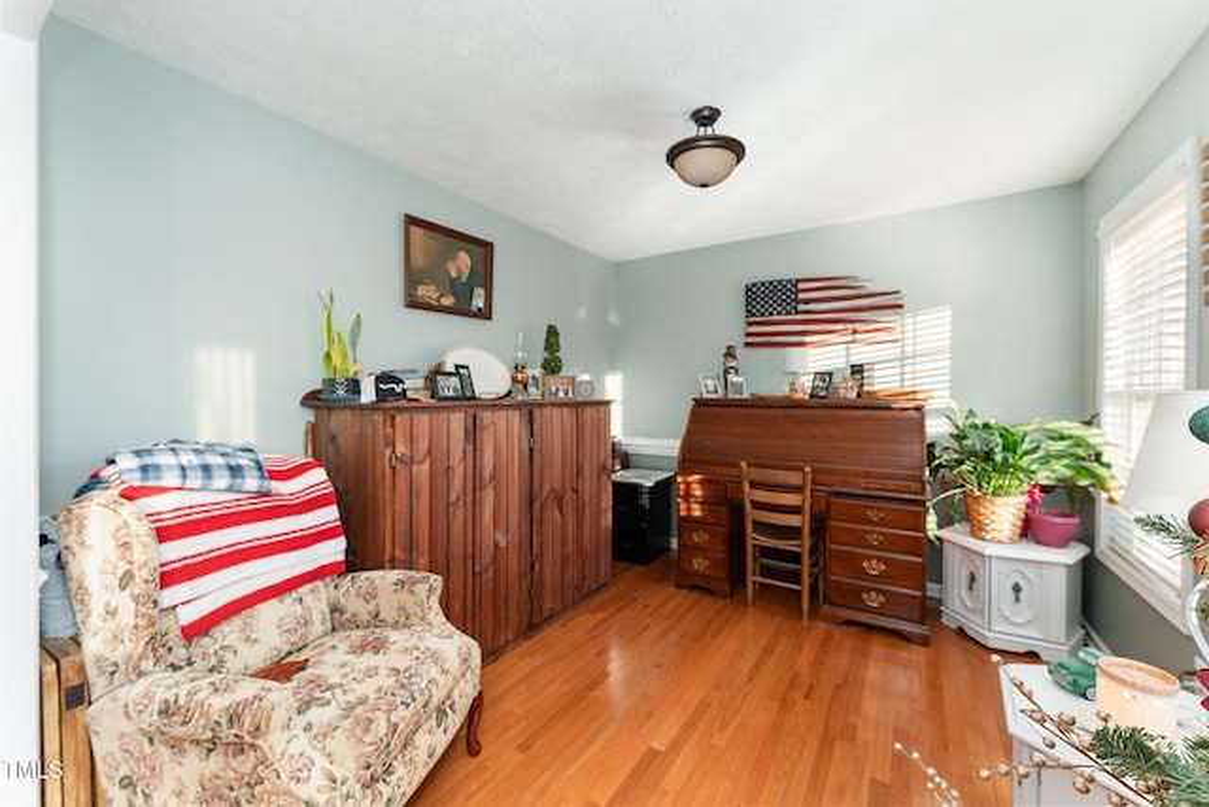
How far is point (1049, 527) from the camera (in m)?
2.52
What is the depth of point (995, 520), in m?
2.59
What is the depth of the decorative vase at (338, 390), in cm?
214.1
